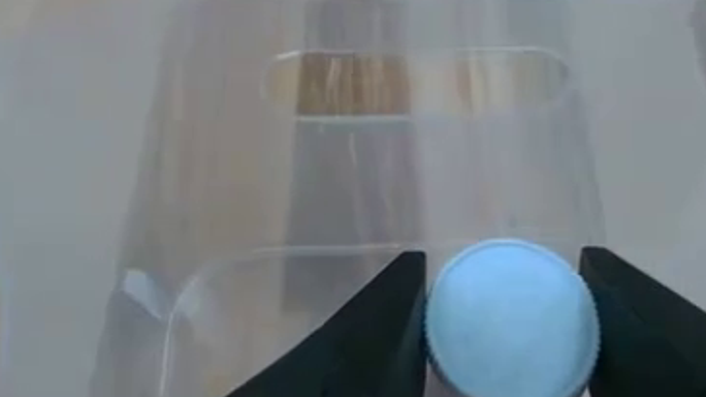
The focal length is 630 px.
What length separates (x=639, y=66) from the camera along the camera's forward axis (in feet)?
0.65

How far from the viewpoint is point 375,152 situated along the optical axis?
186mm

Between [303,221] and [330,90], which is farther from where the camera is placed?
[330,90]

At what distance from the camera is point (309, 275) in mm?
169

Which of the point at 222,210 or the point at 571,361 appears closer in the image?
the point at 571,361

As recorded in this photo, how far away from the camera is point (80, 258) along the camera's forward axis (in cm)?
17.4

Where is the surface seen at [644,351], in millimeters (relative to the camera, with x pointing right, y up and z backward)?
(34, -18, -71)

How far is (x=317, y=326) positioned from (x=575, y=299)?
85 mm

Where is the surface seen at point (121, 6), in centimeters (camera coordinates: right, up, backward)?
(-7.6, 6.4, -21.5)

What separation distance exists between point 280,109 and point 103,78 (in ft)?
0.18

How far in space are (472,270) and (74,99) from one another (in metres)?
0.15

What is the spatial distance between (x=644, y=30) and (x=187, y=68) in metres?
0.15

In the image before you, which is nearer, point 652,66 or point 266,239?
point 266,239

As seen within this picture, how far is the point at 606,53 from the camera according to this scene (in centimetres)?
20.2

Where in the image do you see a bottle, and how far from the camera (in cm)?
[513,324], 9.0 cm

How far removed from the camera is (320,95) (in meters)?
0.20

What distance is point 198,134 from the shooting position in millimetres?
191

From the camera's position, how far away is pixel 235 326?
164mm
